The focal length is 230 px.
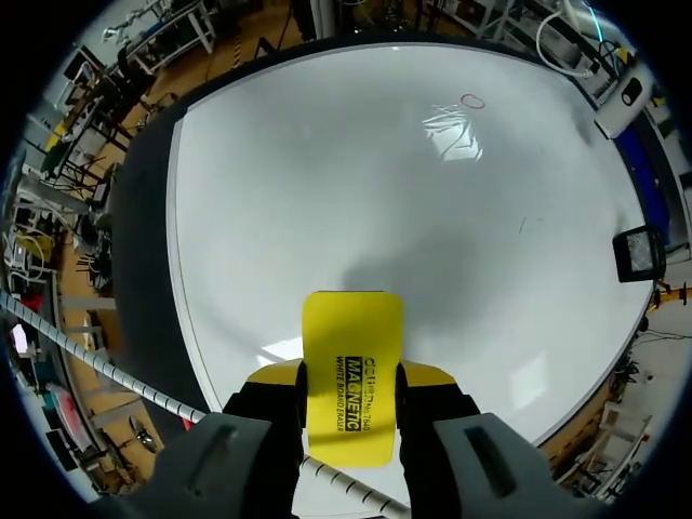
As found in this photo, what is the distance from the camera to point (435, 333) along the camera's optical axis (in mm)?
167

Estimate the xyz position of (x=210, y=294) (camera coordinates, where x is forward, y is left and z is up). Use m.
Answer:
(0.177, 0.128, -0.027)

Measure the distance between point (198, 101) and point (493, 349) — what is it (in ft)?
1.579

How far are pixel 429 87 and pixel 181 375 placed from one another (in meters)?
0.428

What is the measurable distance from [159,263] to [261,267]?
0.136 meters

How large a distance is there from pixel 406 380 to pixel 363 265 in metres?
0.104

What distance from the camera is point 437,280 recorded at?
17.2 cm

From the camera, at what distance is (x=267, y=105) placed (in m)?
0.203

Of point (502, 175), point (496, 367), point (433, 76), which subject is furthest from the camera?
point (433, 76)

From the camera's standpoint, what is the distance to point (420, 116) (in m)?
0.193

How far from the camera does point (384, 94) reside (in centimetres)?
19.9

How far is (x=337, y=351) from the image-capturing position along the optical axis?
96 millimetres

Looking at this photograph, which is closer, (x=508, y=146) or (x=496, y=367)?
(x=496, y=367)

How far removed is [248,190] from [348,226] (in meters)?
0.101

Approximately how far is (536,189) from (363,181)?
19.3cm

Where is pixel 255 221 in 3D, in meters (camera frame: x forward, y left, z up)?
(0.184, 0.084, 0.038)

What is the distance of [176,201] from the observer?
0.192 meters

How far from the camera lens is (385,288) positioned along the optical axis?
0.173 m

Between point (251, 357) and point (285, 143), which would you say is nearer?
point (251, 357)

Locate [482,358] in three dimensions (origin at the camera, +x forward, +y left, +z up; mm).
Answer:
(162, -113, -81)

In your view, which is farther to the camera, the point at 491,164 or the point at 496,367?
the point at 491,164

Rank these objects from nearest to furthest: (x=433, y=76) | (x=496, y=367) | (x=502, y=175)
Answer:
(x=496, y=367), (x=502, y=175), (x=433, y=76)

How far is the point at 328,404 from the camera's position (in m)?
0.092
